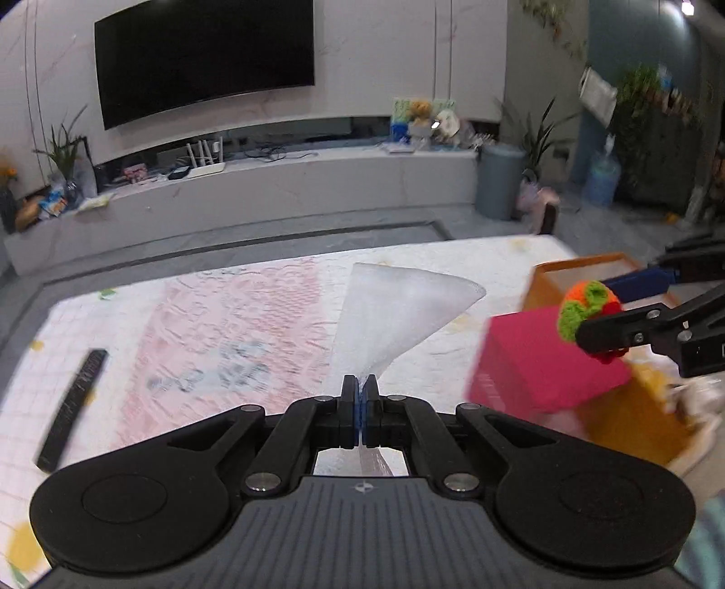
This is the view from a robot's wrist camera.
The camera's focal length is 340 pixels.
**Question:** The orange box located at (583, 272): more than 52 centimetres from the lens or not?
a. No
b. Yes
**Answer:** a

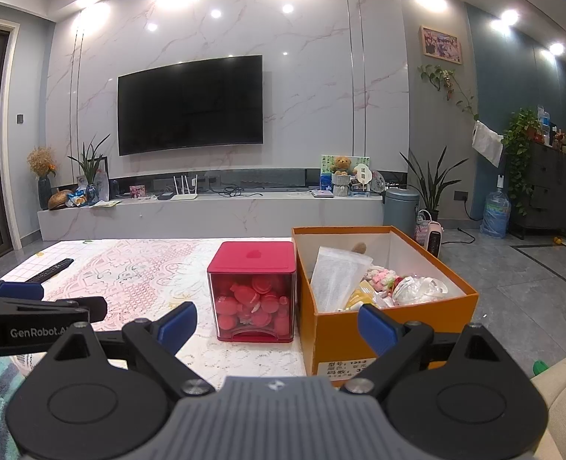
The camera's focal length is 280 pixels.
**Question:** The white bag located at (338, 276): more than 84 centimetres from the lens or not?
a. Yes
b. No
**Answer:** b

